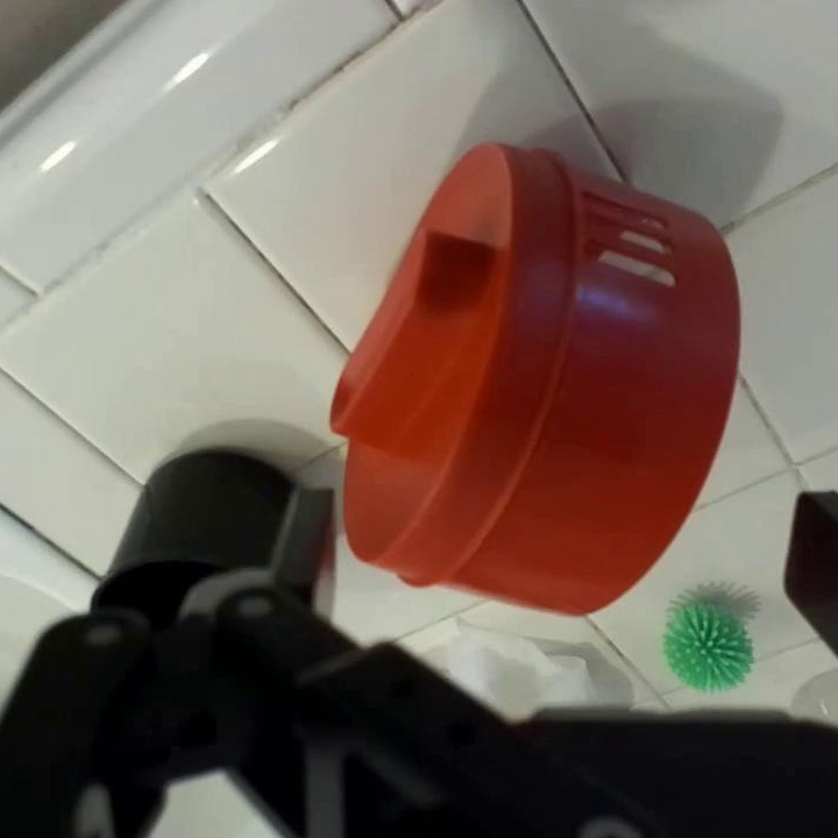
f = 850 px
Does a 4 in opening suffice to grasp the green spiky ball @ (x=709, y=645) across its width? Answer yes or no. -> yes
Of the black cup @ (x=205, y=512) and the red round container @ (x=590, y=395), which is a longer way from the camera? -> black cup
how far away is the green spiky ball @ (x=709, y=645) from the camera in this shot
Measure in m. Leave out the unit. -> 0.374
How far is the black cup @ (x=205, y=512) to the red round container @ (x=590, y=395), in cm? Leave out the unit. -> 18.0
